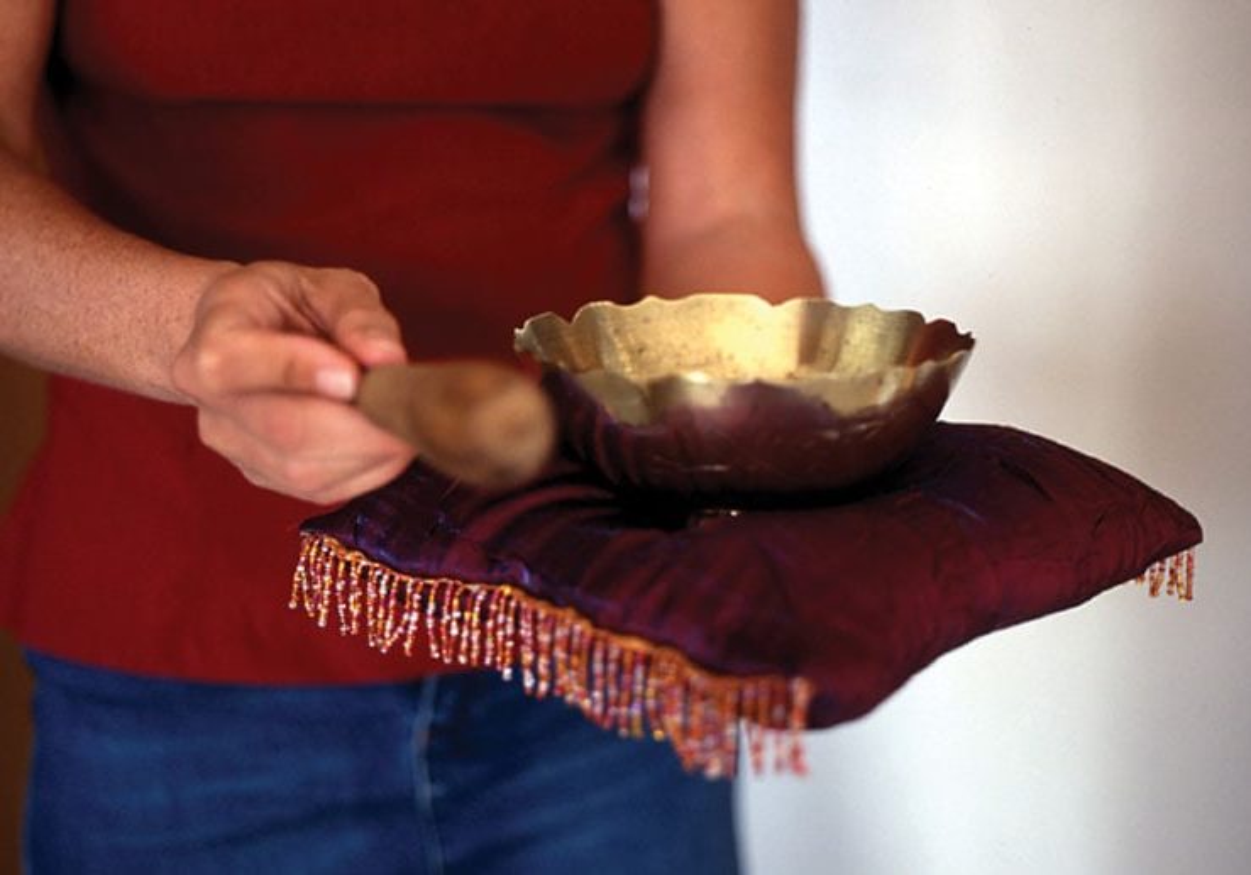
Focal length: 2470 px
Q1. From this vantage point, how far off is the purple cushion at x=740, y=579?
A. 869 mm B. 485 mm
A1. A

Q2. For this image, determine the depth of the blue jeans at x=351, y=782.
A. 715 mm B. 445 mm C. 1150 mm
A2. C

